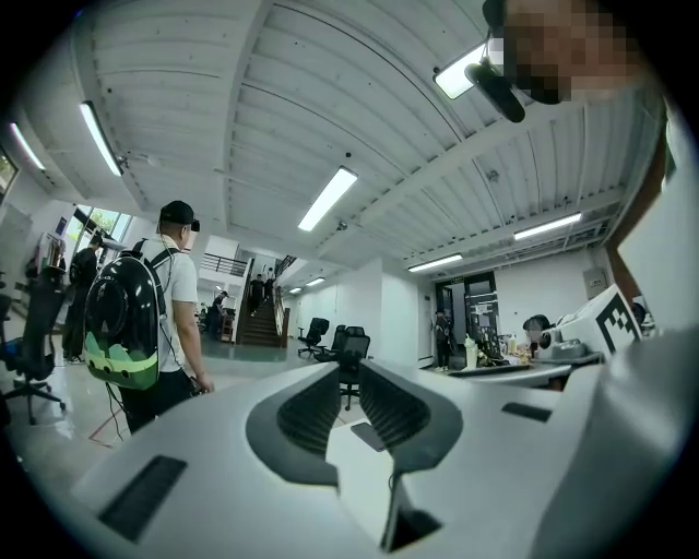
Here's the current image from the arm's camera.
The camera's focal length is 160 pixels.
* **real distance the surface at (389, 194) to the surface at (394, 212):** 49 cm.
* **3D dist the surface at (286, 222) to the surface at (286, 200):** 61 cm.
* **the surface at (286, 222) z distance from camera:** 284 cm.
* **the surface at (286, 200) depth:** 228 cm.
* **distance from camera to the surface at (358, 290):** 420 cm.
* **range to the surface at (394, 212):** 247 cm.
* **depth reading for the surface at (267, 193):** 212 cm.
